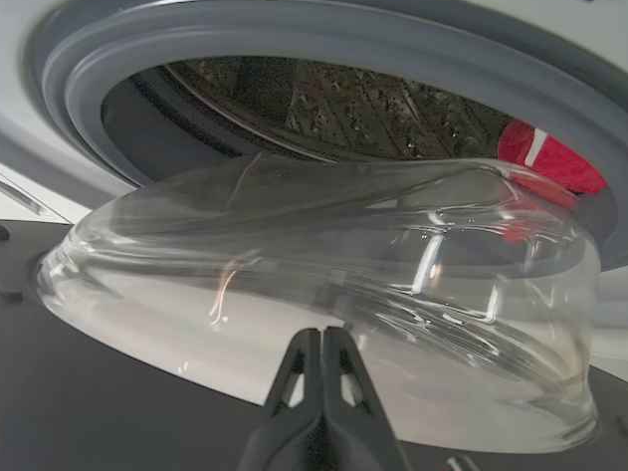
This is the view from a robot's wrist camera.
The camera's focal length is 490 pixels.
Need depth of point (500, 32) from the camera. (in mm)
Close to 135mm.
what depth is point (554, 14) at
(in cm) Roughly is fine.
12cm, roughly.
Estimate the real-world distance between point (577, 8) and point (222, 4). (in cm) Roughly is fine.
My estimate is 10cm.
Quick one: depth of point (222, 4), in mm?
It's 154mm away.
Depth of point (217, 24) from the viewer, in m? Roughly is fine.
Estimated at 0.16m.
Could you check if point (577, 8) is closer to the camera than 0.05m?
no
